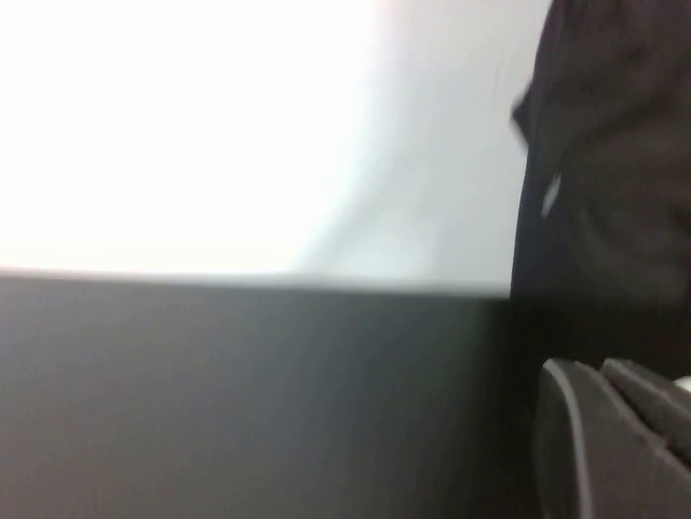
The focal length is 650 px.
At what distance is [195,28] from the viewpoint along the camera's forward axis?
0.500 m

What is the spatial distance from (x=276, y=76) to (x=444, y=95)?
132mm

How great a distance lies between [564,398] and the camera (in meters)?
0.097

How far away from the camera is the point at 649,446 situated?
80 millimetres

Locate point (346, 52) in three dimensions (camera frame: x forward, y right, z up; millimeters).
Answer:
(503, 4, 166)

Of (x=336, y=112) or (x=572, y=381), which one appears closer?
(x=572, y=381)

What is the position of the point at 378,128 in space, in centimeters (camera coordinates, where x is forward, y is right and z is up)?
(52.6, 3.0, 11.3)

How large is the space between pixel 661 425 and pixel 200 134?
49.0cm

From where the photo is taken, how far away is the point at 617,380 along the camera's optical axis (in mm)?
101

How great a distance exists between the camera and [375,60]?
1.657 feet

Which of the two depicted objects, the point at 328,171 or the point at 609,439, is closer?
the point at 609,439

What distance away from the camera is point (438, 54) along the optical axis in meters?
0.503

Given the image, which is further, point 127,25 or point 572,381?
point 127,25

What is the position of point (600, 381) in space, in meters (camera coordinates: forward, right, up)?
(0.100, 0.040, -0.017)

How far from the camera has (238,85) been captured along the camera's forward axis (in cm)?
51.5

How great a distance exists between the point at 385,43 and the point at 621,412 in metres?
0.454

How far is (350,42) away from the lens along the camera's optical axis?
1.642ft

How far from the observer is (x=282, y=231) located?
0.561 meters

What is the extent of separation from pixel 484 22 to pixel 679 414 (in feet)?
1.503
